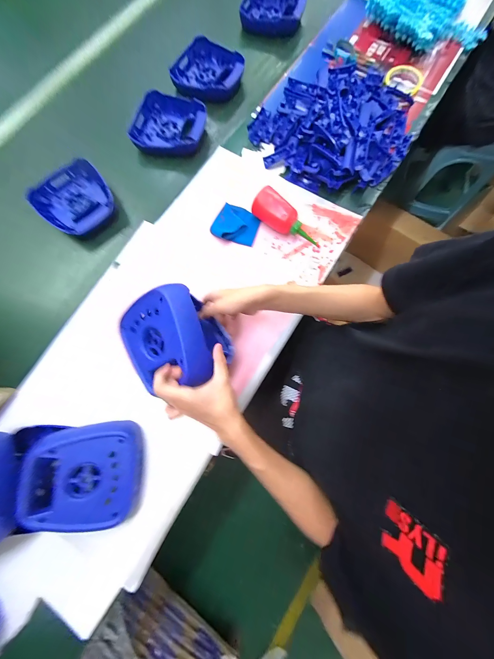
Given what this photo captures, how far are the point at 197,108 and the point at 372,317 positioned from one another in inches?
26.41

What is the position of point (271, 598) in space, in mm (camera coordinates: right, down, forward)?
(119, 1267, 1102)

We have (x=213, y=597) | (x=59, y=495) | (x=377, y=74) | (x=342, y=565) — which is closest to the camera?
(x=342, y=565)

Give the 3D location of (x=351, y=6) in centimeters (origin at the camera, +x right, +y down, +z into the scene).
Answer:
(32.0, -98.7, 69.5)

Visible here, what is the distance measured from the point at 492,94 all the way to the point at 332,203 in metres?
0.916

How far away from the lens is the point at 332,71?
61.7 centimetres

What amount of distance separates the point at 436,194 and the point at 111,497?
2177mm

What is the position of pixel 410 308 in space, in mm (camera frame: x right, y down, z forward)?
(207, -26, 291)

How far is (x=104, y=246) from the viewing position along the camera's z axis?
54.6cm

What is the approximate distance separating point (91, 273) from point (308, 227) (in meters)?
0.516

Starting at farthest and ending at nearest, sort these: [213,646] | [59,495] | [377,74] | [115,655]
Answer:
[213,646] → [115,655] → [377,74] → [59,495]

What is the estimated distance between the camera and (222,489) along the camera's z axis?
1.368 m

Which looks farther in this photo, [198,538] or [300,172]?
[198,538]

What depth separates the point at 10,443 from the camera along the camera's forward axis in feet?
1.319

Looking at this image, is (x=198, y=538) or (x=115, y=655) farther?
(x=198, y=538)

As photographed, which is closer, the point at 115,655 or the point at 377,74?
the point at 377,74

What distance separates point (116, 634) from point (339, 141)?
1541 millimetres

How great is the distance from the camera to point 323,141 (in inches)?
20.64

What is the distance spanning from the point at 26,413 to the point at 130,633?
897mm

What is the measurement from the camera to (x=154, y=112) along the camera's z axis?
604mm

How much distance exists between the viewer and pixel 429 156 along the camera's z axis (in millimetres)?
1337

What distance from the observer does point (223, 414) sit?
0.326 meters

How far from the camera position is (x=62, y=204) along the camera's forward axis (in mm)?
567
